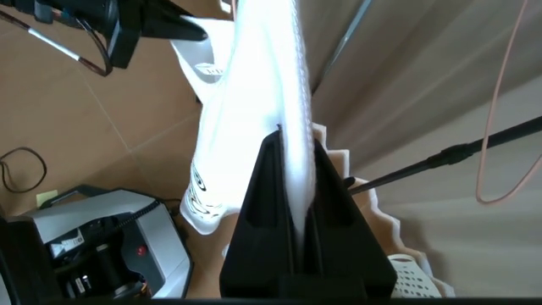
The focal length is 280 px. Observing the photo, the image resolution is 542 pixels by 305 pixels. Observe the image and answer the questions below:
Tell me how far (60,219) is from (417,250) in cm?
139.8

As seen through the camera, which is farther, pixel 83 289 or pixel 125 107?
pixel 125 107

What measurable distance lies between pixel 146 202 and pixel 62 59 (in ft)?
2.89

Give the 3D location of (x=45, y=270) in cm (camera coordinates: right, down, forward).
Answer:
(-31.7, 16.8, 38.5)

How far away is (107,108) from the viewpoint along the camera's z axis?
46.43 inches

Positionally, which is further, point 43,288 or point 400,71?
point 400,71

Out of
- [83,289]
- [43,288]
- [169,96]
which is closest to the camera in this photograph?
[43,288]

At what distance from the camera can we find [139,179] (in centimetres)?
111.4

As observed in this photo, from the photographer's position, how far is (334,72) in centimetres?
101.4

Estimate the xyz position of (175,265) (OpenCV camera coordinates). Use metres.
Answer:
(-0.272, 0.332, 0.801)

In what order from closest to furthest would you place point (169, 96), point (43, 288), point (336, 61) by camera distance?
1. point (43, 288)
2. point (336, 61)
3. point (169, 96)

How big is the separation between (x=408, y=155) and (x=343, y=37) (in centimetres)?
46.8

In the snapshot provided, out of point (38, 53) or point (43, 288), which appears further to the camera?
point (38, 53)

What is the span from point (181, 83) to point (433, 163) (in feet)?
3.57

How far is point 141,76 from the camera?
1248mm

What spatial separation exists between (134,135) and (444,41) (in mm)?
1142

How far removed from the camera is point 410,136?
0.93m

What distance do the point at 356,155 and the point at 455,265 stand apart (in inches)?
23.67

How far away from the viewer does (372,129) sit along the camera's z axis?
112.8 centimetres

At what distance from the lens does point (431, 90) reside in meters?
0.81

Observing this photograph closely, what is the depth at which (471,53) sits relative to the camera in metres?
0.66

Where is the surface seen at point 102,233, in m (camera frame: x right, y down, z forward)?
(-0.493, 0.239, 0.805)

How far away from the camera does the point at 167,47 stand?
1322 millimetres
